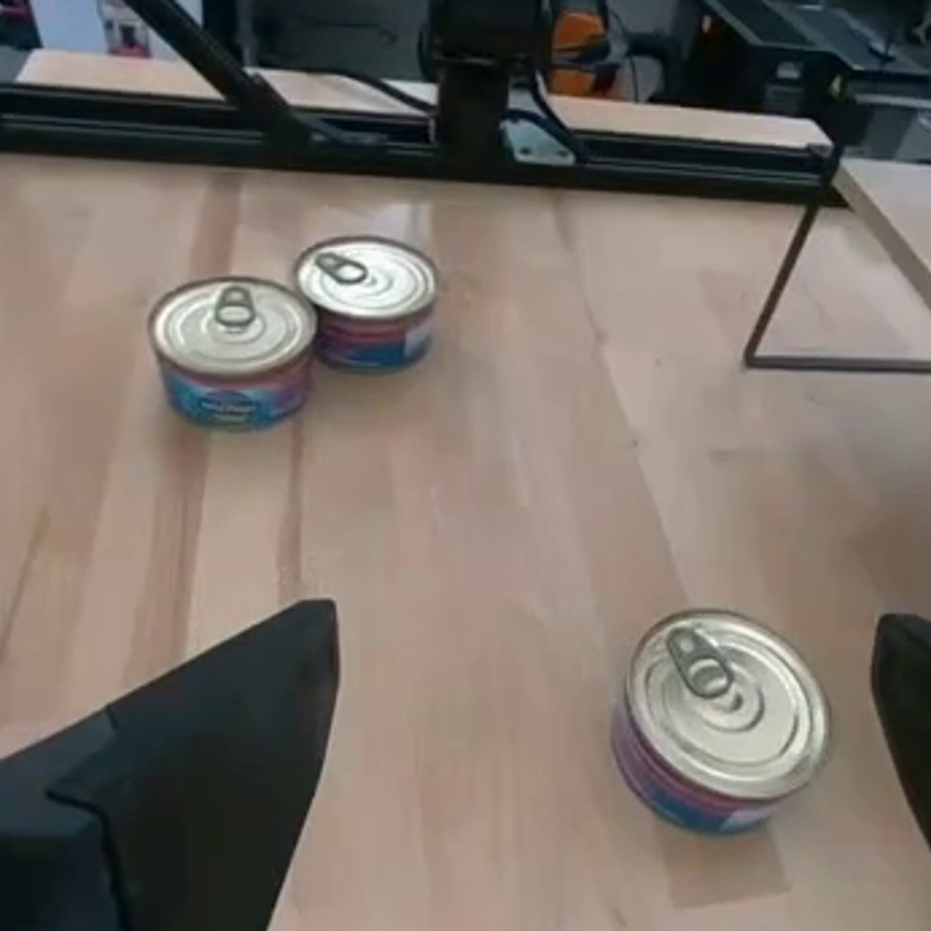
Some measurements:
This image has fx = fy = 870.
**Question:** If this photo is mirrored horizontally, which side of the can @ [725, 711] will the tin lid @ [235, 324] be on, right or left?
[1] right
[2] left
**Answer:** 1

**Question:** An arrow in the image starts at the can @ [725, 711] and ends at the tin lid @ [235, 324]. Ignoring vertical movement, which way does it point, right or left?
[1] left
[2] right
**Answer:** 1

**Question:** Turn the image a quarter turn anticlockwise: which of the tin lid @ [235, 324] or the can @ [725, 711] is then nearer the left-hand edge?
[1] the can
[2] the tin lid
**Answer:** 2

